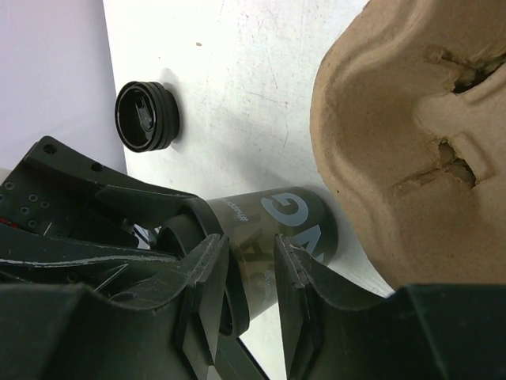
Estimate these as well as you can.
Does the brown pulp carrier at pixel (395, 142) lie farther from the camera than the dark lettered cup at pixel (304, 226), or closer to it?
closer

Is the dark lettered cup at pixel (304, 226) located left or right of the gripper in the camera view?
right

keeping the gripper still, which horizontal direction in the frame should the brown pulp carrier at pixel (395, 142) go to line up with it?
left

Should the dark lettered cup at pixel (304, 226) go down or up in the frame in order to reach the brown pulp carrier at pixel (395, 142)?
up

